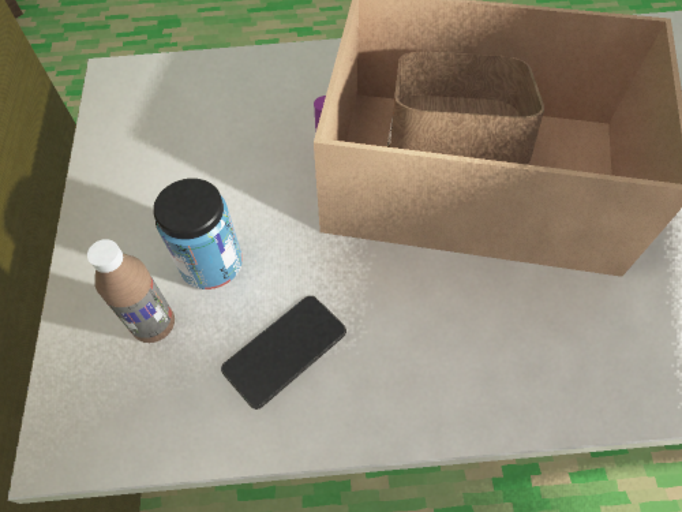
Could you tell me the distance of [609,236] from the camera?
2.115 feet

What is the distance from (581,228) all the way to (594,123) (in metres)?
0.269

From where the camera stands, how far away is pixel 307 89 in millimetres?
882

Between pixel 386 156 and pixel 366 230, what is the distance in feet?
0.468

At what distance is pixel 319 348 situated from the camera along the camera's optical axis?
65.1 centimetres

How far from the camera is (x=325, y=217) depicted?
28.08 inches

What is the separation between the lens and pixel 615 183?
572mm

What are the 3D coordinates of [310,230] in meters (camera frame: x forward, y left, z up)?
(0.746, 0.041, 0.034)

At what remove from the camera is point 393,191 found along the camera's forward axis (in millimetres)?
645

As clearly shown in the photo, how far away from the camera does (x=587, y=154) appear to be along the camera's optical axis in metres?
0.804

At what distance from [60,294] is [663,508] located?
1.238m

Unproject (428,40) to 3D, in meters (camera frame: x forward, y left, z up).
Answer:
(0.769, -0.117, 0.287)

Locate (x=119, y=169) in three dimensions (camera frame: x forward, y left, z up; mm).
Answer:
(803, 316, 122)

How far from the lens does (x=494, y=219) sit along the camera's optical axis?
65.5cm

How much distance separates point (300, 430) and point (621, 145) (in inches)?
21.97

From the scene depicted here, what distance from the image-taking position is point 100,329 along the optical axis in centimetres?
67.4
